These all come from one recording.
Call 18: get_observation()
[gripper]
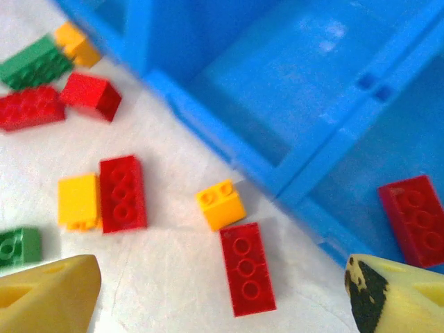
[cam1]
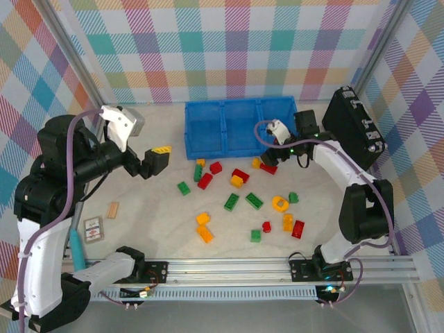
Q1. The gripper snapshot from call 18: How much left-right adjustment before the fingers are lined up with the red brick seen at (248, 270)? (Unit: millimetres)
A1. right by 21

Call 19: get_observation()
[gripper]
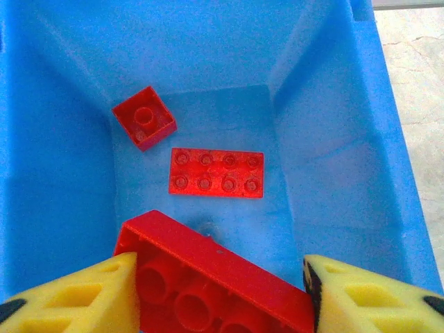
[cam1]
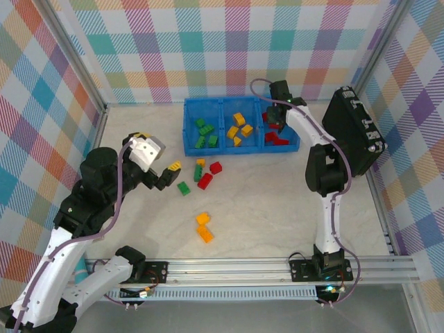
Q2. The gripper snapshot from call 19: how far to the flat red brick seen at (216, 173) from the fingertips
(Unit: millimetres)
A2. 101

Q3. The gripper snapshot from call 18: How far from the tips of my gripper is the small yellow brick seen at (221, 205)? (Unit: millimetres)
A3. 121

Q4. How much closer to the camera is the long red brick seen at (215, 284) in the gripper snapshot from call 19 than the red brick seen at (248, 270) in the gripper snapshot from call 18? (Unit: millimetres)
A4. 121

